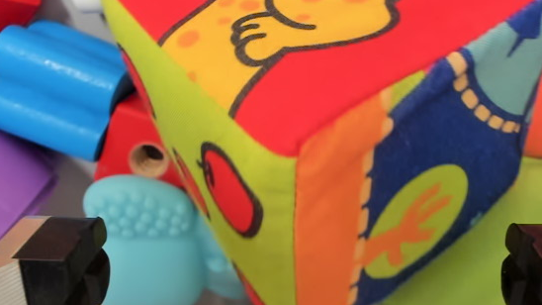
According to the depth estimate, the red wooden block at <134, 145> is 173 mm from the camera.
